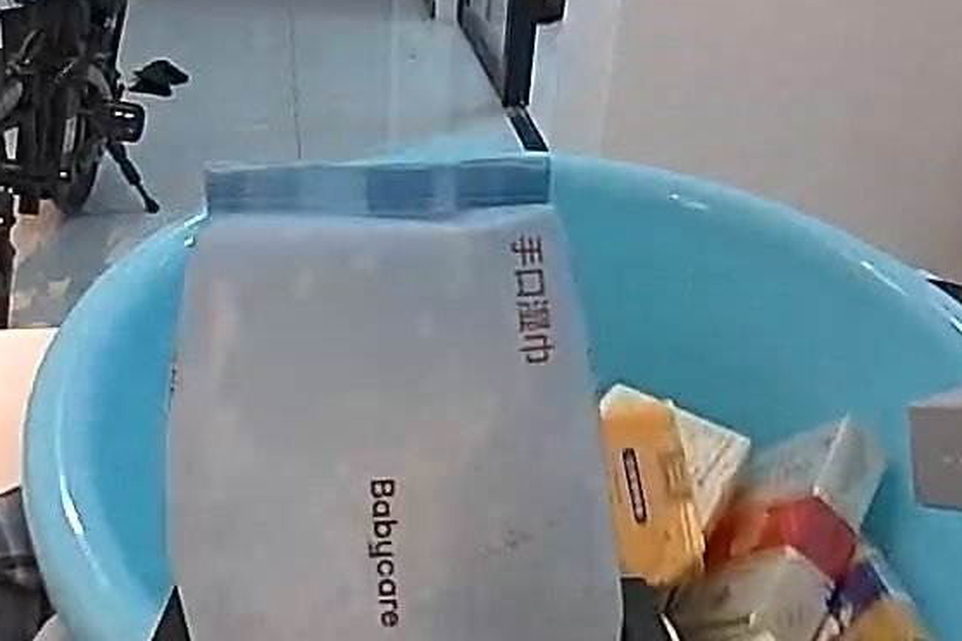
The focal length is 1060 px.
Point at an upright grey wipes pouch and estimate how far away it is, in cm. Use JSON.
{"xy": [399, 560], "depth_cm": 10.2}
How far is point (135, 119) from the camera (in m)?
1.86
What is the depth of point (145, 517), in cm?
27.3
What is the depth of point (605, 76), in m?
1.59
